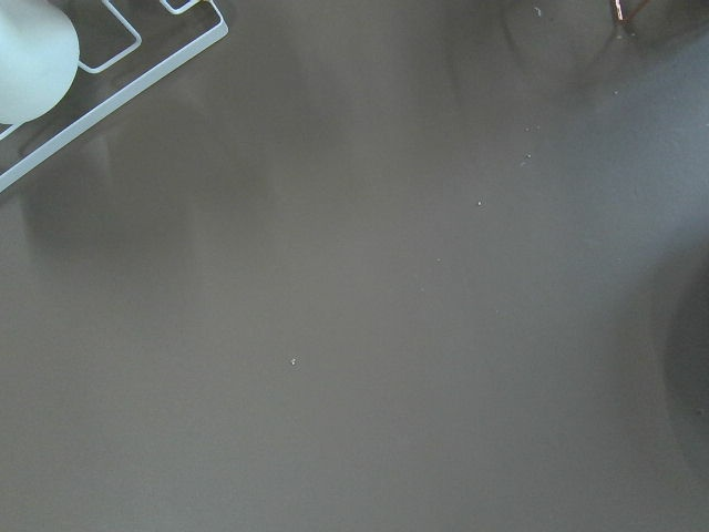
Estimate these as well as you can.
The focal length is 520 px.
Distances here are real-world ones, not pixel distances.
**Checking: how far is point 410,119 from point 634,84? Reply in plain English.**
About 6.3 inches apart.

**Does point 554,67 lie beyond 23 inches of the camera?**
No

**Straight-line distance, point 71,513 to point 644,470? Reply in plain English.**
It's about 15.6 inches.

**Quick sanity check: point 634,84 more than 9 inches out from the camera?**
Yes

